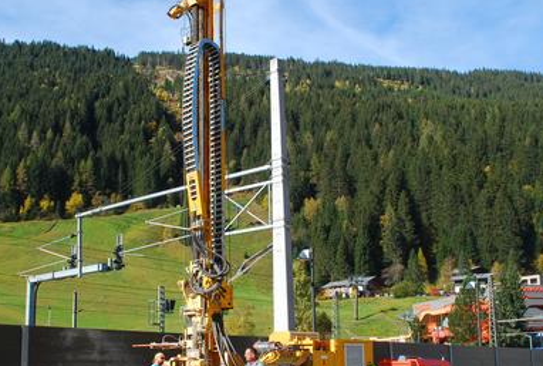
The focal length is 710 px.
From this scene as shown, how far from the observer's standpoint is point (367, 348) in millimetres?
18599

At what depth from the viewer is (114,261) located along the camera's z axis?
2508 centimetres

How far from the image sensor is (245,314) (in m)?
64.5

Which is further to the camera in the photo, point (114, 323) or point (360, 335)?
point (360, 335)

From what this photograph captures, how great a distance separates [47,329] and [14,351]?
3.40 feet

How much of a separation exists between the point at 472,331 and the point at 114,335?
6547 cm

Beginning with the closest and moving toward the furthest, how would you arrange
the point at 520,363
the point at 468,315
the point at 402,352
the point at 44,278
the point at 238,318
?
1. the point at 44,278
2. the point at 402,352
3. the point at 520,363
4. the point at 238,318
5. the point at 468,315

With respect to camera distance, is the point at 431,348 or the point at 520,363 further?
the point at 520,363

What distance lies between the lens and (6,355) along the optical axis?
16.5 m

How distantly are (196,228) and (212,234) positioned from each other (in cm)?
39

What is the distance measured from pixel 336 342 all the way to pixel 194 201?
16.9ft

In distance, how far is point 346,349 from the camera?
1762 centimetres

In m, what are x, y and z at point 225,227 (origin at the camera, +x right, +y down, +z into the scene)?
(-1.07, 1.02, 16.48)

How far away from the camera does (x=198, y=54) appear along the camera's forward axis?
1643cm

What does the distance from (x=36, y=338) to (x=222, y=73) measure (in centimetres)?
790

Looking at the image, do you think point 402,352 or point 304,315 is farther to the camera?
point 304,315

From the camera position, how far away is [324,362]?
17.0 metres

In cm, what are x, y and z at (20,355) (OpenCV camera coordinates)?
(-608, 416, 1677)

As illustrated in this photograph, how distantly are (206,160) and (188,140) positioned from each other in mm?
641

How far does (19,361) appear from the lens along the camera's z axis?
16.7 m

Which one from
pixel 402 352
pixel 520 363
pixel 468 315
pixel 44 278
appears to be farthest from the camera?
pixel 468 315

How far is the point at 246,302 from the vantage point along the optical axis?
77.6 m

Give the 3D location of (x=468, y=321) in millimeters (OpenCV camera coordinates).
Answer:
(21287, 14996, 78453)
